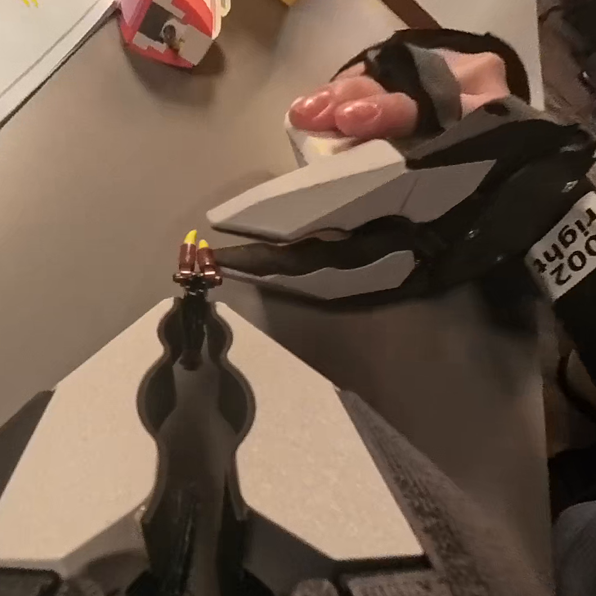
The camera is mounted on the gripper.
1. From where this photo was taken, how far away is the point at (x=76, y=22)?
About 21.4 centimetres.
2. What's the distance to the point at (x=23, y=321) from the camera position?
About 13.8 centimetres.
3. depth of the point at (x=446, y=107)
About 18.2 centimetres.
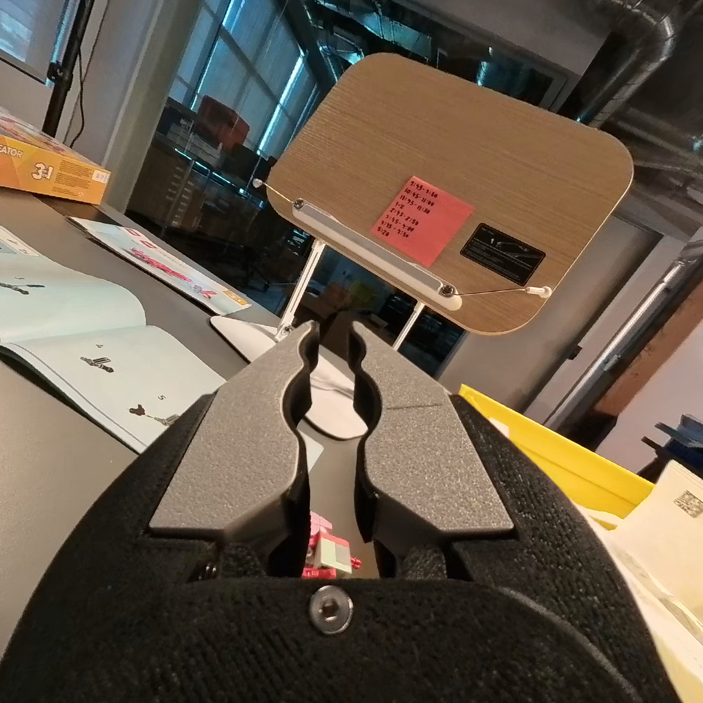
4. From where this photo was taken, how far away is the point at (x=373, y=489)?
About 7.1 centimetres.
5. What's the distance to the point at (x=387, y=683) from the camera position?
About 4.3 centimetres.
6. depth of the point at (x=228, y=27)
About 378.5 centimetres.
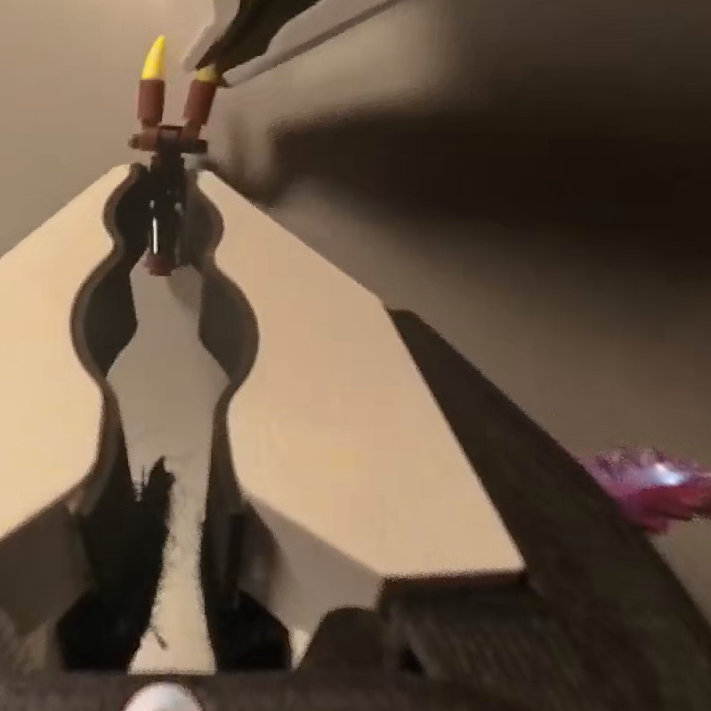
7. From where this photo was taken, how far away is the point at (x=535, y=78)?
About 13.2 centimetres.
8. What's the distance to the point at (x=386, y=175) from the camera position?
About 13.9 centimetres.
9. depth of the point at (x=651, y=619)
About 7.4 centimetres.
